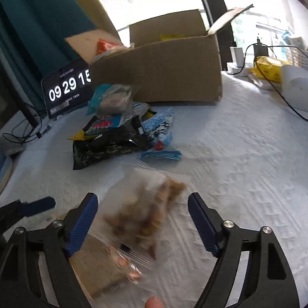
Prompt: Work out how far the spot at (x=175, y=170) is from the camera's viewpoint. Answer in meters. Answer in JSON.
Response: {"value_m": 0.177}

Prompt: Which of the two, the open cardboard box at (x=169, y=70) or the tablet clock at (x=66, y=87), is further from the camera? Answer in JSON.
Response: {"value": "tablet clock"}

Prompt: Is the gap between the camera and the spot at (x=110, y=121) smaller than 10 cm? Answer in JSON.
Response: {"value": false}

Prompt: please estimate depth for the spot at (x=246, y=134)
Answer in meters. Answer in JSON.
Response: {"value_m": 0.180}

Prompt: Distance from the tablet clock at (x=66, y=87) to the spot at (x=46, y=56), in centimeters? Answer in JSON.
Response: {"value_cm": 18.7}

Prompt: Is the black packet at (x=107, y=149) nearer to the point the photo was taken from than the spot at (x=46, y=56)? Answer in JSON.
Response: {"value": true}

